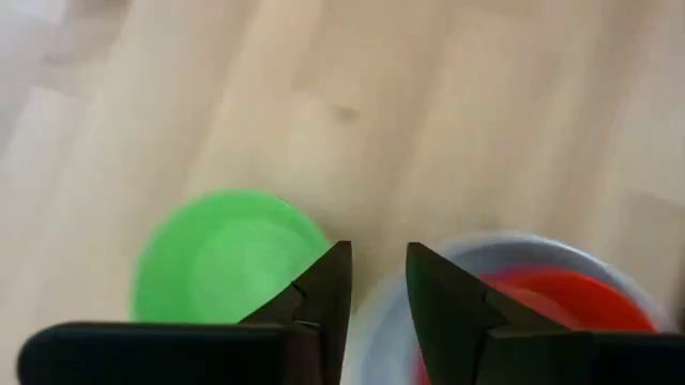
the white bowl seen at (557,251) lateral side vs the fingertips:
right
sideways and up-down TCP shift to the green bowl seen at (219,257):
left 9.8 cm, then down 6.7 cm
